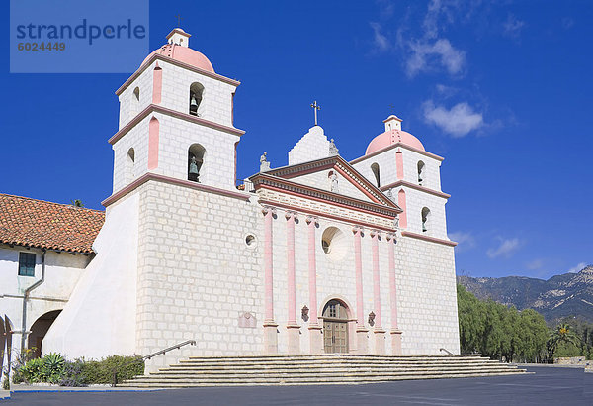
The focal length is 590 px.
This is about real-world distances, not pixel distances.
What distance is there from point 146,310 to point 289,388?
7.38 meters

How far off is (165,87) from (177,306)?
8.71 meters

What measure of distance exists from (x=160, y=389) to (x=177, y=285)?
5.16 meters

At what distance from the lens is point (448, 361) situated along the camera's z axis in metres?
23.8

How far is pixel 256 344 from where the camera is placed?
2345cm

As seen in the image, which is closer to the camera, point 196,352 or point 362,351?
point 196,352

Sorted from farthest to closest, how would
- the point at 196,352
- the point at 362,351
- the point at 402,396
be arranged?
1. the point at 362,351
2. the point at 196,352
3. the point at 402,396

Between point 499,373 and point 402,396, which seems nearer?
point 402,396

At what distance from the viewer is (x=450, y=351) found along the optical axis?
102 ft

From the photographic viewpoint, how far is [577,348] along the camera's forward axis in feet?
228

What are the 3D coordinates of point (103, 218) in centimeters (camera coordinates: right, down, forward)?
(-880, 70, 2683)

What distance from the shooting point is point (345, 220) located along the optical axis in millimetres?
28094

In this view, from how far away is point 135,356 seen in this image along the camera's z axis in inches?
798

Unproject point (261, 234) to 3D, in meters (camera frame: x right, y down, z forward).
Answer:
(-1.48, 1.31, 24.86)

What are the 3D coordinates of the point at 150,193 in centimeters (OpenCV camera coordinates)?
(-543, -35, 2194)

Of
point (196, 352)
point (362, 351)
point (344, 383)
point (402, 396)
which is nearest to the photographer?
point (402, 396)

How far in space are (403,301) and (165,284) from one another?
1325cm

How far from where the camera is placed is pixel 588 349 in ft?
242

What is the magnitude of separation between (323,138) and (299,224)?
209 inches

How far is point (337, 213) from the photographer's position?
27875mm

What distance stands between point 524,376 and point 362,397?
474 inches

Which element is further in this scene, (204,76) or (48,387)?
(204,76)

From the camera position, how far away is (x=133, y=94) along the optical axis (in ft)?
82.6
